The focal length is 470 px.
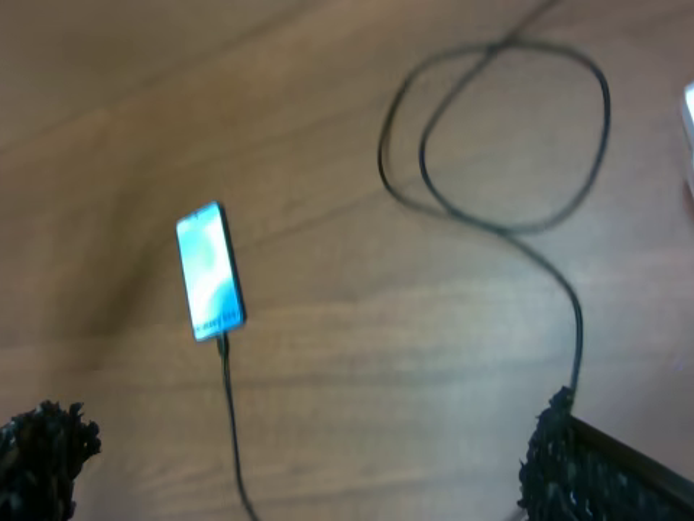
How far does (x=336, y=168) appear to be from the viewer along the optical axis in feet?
1.725

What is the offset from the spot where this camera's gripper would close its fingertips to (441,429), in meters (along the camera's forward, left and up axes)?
(0.337, -0.093, -0.118)

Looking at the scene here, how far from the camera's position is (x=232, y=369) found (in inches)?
21.06

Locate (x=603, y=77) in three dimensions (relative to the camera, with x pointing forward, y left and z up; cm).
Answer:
(42.7, -22.4, 16.0)

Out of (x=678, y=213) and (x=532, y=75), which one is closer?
(x=678, y=213)

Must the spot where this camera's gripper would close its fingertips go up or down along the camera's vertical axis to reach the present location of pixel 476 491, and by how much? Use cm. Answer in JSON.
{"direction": "down", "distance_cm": 16.4}

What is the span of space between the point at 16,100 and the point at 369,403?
72.2 centimetres

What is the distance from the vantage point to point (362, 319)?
1.578 ft

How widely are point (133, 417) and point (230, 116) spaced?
1.351 ft

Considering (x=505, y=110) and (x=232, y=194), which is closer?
(x=505, y=110)

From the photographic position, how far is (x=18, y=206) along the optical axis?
0.784m

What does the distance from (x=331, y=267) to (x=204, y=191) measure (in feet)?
0.715

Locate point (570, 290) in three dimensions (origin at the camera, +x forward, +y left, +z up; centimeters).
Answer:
(40.9, -18.7, -2.5)

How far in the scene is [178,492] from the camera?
0.536 meters

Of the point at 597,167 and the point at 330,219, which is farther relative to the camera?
the point at 330,219

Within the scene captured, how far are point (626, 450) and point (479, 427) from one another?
37.0 centimetres

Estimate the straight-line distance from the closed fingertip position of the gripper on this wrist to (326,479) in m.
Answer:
0.414

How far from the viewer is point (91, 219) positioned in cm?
68.9

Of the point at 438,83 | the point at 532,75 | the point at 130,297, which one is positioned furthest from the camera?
the point at 130,297

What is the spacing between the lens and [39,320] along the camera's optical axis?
2.294 feet

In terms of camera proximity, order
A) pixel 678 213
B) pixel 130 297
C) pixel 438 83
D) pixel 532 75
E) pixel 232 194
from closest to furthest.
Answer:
pixel 678 213 < pixel 532 75 < pixel 438 83 < pixel 232 194 < pixel 130 297

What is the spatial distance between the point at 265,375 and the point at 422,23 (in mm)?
421

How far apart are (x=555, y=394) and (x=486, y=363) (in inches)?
2.30

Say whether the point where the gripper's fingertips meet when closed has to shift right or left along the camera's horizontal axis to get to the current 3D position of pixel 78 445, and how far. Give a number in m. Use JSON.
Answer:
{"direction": "left", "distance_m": 0.047}

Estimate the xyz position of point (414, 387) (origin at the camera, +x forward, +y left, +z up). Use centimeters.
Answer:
(44.8, -6.2, -11.9)

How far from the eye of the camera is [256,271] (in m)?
0.545

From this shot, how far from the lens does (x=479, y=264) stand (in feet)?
1.456
